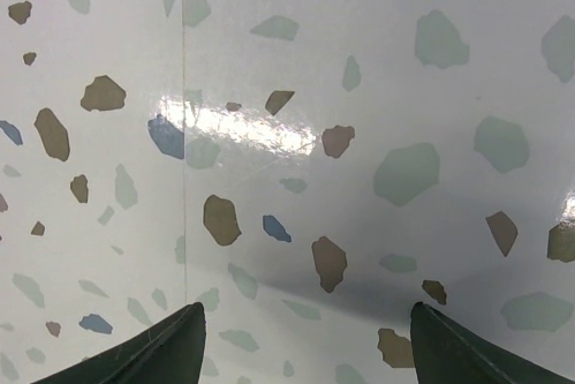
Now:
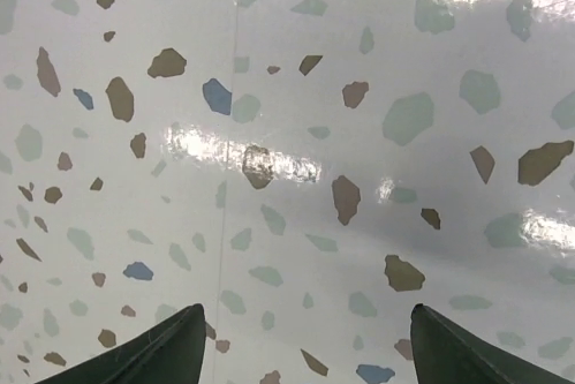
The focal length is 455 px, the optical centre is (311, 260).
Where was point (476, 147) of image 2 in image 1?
[494, 212]
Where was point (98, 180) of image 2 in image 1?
[39, 224]
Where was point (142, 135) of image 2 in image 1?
[82, 177]
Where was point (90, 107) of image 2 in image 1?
[19, 142]
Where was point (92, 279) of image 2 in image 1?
[46, 328]
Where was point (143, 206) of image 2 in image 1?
[93, 256]
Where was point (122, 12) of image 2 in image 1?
[41, 28]
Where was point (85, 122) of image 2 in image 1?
[16, 159]
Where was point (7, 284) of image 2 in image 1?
out of view
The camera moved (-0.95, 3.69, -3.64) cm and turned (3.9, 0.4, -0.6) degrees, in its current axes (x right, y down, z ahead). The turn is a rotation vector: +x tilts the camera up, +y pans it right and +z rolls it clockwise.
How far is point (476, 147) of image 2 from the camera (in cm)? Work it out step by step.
In image 1: (494, 212)
Lens distortion: small
With the camera's turn undone = (494, 212) rotated by (-3.9, -0.4, 0.6) degrees = (490, 245)
Parallax in y = 245 - 147 = 98 px
Pixels from centre = 245 - 260 = -15 px
Depth = (focal length * move down - pixels from centre * move ahead) / parallax = (455 * 3.69 - (-15) * (-3.64)) / 98 = (1678.95 - 54.6) / 98 = 1624.35 / 98 = 16.6 cm
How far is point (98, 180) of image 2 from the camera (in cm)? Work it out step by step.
In image 1: (39, 224)
Lens distortion: small
With the camera's turn undone = (39, 224) rotated by (-3.9, -0.4, 0.6) degrees = (36, 252)
Parallax in y = 252 - 180 = 72 px
Pixels from centre = 252 - 260 = -8 px
Depth = (focal length * move down - pixels from centre * move ahead) / parallax = (455 * 3.69 - (-8) * (-3.64)) / 72 = (1678.95 - 29.12) / 72 = 1649.83 / 72 = 22.9 cm
